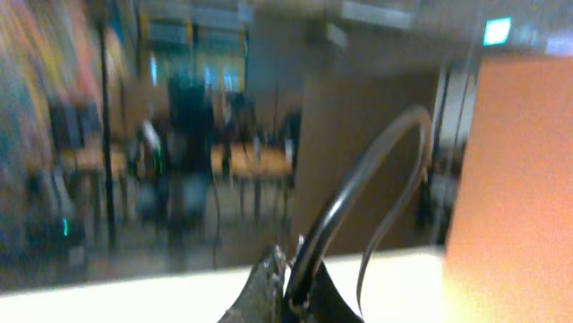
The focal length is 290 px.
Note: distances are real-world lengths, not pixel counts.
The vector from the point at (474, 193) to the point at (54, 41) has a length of 2.2 m.
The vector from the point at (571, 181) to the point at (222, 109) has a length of 1.9 m.
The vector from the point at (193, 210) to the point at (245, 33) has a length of 1.2 m.
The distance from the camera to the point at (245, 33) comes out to 2.0 m.
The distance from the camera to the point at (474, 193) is 0.5 m.
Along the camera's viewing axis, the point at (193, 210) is 1.9 m out.
